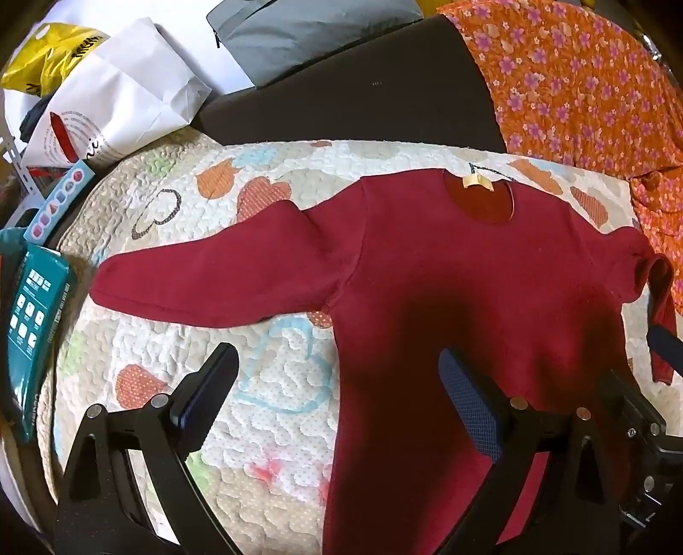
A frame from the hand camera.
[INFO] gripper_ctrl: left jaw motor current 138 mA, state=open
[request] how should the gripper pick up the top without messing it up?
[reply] Pinch a single layer at the shoulder seams and lift slowly so the sleeves don't snag.
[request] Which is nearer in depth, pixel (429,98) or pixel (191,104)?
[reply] Pixel (429,98)
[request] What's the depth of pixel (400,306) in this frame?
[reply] 0.234m
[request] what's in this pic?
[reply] A wrist or gripper camera view of a long-sleeved top laid out on a padded bed cover, with black gripper jaws in front and bags, boxes and floral fabric around it.
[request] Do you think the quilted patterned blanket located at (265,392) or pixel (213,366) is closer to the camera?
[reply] Pixel (213,366)
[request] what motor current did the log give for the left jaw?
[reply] The log gives 138 mA for the left jaw motor.
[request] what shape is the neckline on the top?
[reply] Round, crew-neck style
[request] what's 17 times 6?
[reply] 17 times 6 is 102.
